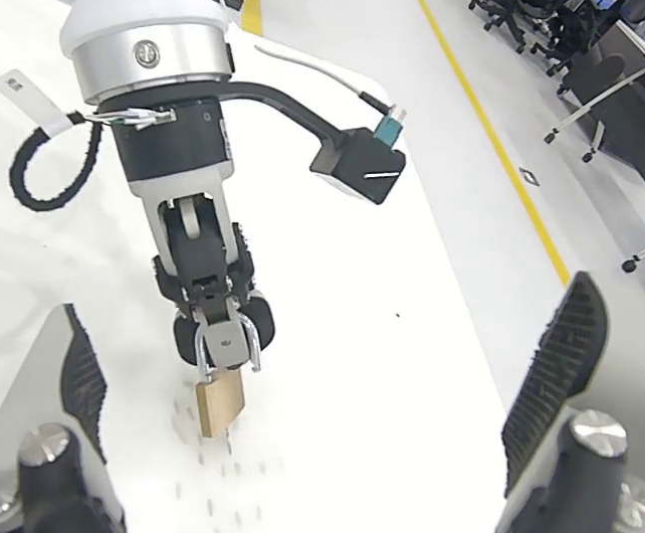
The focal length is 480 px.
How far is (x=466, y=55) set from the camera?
3456 millimetres

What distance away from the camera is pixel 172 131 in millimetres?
219

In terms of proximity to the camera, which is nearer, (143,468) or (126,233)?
(143,468)

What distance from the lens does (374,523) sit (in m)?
0.32

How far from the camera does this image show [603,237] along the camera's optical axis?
2670 millimetres

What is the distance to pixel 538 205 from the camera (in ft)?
8.26

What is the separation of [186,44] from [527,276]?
2093 millimetres

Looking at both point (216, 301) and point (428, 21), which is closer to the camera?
point (216, 301)

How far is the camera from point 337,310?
1.371 ft

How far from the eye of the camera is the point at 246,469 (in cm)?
30.0

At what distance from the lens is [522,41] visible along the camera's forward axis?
439.3 cm

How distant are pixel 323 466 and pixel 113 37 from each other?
28.5 cm

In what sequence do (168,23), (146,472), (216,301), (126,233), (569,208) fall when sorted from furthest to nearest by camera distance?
(569,208), (126,233), (146,472), (216,301), (168,23)

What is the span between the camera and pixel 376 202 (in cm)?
26.7

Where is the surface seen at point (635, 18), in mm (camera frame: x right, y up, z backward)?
(2520, 1989, -3865)

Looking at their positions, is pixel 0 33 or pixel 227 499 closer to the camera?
pixel 227 499

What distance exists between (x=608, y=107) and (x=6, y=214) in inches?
141.05

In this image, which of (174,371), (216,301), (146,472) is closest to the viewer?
(216,301)

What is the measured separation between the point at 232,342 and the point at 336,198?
276 millimetres

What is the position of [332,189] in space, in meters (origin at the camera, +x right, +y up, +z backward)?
(0.013, 0.083, -0.515)

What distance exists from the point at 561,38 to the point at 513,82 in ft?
5.07

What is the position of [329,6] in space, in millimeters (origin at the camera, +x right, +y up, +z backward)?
(54, 1573, -2878)

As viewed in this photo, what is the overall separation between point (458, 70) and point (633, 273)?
5.346ft
